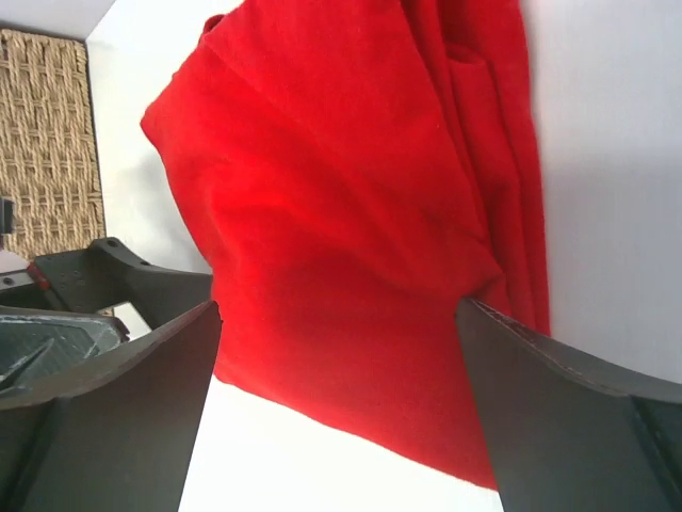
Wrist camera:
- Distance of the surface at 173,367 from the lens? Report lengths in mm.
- 109 millimeters
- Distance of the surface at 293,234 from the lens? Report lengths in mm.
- 175 millimeters
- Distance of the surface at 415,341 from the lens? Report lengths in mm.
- 158 millimeters
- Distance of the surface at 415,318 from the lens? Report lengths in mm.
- 158 millimeters
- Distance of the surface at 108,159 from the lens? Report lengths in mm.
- 463 millimeters
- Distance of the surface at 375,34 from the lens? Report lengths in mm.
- 142 millimeters
